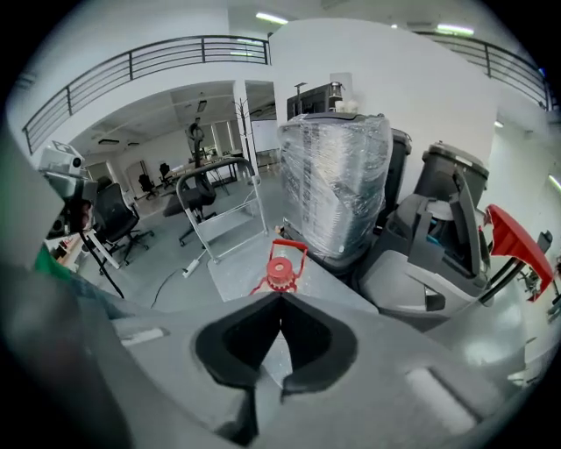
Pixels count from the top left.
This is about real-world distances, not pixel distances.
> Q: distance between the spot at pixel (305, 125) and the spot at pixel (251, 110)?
approx. 308.1 in
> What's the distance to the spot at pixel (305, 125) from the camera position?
approx. 22.8 in
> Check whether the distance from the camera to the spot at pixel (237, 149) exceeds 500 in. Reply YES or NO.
NO
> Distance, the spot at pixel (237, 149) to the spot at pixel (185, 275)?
approx. 340.6 in
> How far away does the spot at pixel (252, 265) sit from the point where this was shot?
approx. 36.4 in
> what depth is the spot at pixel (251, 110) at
approx. 218.9 in
